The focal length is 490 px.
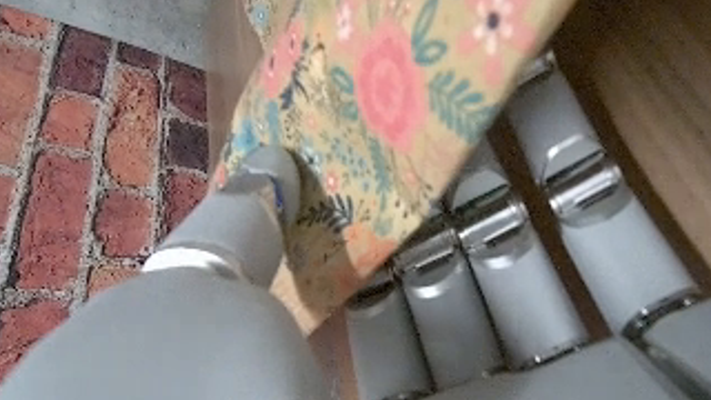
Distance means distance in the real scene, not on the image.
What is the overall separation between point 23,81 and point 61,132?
0.271 feet

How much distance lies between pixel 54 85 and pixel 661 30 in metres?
0.740

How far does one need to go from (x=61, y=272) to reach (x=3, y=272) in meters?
0.048

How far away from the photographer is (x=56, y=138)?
654 millimetres

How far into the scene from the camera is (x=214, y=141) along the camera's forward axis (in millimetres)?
726

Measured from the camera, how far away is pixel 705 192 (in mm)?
115

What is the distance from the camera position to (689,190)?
0.388 ft

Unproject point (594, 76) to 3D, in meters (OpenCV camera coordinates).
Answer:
(0.074, -0.034, 0.150)

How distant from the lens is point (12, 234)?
0.559m

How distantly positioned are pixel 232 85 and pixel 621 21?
55.4 centimetres

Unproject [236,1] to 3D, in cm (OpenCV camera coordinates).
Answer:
(-14.6, -22.8, 67.4)

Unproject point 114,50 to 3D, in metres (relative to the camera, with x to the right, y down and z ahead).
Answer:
(-0.346, -0.196, 0.785)

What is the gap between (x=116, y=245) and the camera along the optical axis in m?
0.600

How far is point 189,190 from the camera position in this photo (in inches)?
27.38

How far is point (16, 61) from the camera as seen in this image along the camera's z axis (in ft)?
2.286

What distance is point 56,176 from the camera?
622 millimetres
